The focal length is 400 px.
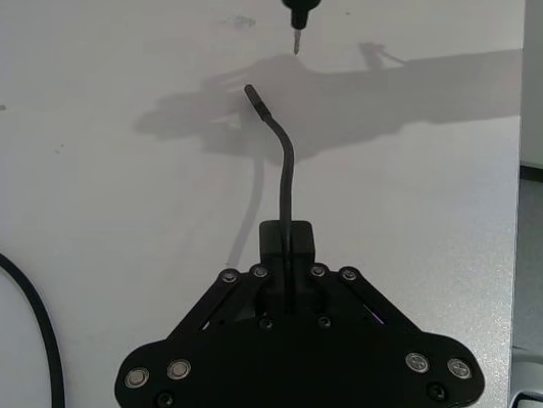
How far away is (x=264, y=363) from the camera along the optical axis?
101mm

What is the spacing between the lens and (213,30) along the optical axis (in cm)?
32.4

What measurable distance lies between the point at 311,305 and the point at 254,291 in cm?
2.1

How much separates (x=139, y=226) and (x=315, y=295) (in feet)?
0.397

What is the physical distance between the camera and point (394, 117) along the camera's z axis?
259 millimetres

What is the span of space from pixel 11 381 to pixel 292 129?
19.9 cm

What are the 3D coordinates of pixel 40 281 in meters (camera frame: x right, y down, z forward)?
(-0.120, 0.040, 0.208)

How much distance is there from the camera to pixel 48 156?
25.7cm

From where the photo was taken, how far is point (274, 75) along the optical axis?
0.288 meters

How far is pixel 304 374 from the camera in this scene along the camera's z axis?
0.319 ft

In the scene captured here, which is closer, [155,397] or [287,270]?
[155,397]

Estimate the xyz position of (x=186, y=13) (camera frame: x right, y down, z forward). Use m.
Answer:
(-0.072, -0.160, 0.339)

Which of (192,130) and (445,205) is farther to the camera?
(192,130)

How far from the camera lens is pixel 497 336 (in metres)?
0.178

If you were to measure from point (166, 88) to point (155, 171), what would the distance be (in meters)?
0.075

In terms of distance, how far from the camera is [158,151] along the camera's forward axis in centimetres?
25.3

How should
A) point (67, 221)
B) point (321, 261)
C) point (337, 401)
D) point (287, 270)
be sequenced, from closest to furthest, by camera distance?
point (337, 401) → point (287, 270) → point (321, 261) → point (67, 221)

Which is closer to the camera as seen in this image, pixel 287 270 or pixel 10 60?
pixel 287 270

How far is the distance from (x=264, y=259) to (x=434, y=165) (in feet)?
0.436

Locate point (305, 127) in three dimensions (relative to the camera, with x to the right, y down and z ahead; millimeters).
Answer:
(22, -49, 258)

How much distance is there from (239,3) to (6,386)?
1.034 feet

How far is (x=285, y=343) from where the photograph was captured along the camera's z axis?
10.6 centimetres

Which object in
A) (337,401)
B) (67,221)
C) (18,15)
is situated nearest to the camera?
(337,401)
